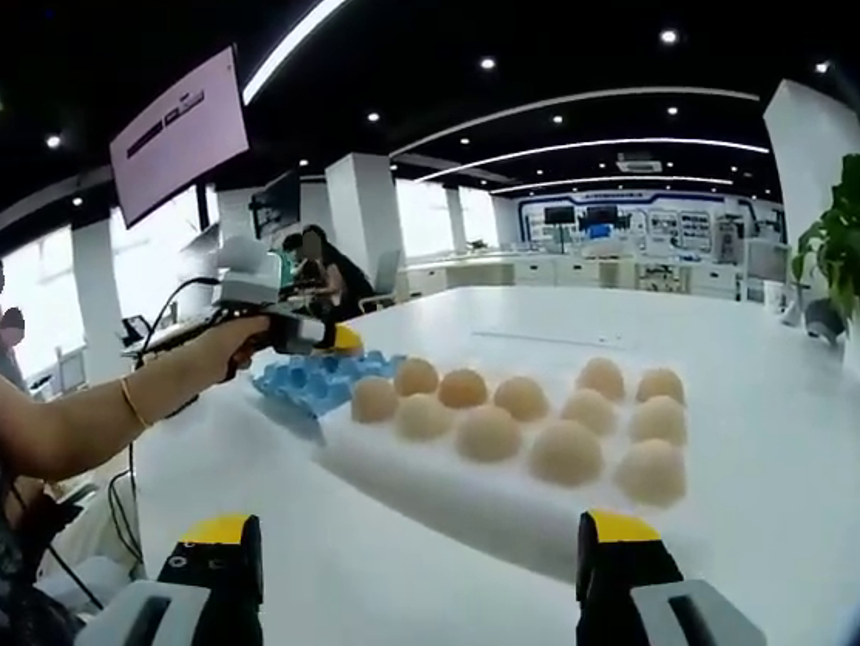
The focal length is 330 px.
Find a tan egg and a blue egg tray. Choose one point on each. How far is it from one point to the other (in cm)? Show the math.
Tan egg: at (487, 438), depth ≈ 19.3 cm
Blue egg tray: at (312, 384), depth ≈ 36.8 cm
Difference across the image ≈ 16.7 cm
Depth difference = 36.8 - 19.3 = 17.5 cm
Straight-line distance = √(difference across the image² + depth difference²) = √(16.7² + 17.5²) = 24.2 cm
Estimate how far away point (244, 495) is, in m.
0.23
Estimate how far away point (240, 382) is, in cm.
52.1
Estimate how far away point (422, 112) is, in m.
3.21
